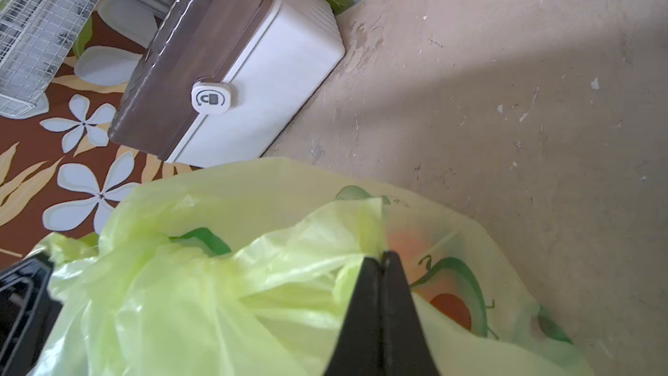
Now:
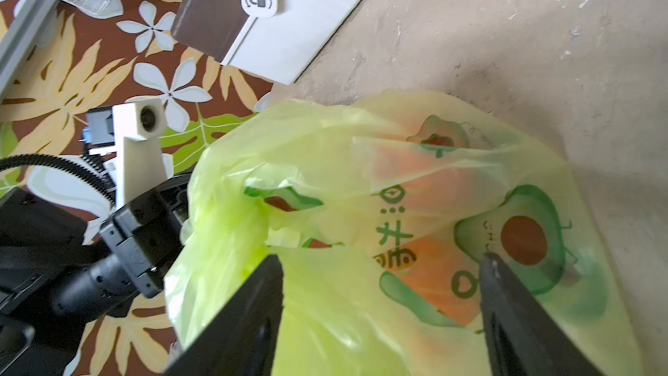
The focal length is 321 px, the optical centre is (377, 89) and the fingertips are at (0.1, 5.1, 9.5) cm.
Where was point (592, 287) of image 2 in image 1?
out of view
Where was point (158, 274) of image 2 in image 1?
out of view
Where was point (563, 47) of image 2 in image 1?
[510, 159]
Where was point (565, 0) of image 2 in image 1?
[507, 113]
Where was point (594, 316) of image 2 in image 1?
out of view
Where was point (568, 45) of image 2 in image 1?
[514, 157]
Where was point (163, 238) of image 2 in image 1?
out of view
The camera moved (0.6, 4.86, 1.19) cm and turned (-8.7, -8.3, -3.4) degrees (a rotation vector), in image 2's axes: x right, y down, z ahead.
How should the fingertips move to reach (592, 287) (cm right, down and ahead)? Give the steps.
In image 1: out of view, so can't triangulate
Estimated depth ≈ 16.5 cm
Right of the camera ≈ 11.1 cm
Down from the camera ≈ 9.5 cm
Offset = (right, down, depth) − fingertips = (11.1, 9.5, 16.5) − (0.1, 5.1, 9.5) = (11.0, 4.4, 7.0) cm
Between the fingers? no
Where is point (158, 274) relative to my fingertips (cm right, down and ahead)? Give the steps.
In image 1: out of view, so can't triangulate
Estimated depth ≈ 24.3 cm
Right of the camera ≈ -16.7 cm
Down from the camera ≈ 13.1 cm
Offset = (right, down, depth) − fingertips = (-16.7, 13.1, 24.3) − (0.1, 5.1, 9.5) = (-16.8, 8.0, 14.8) cm
Between the fingers? no
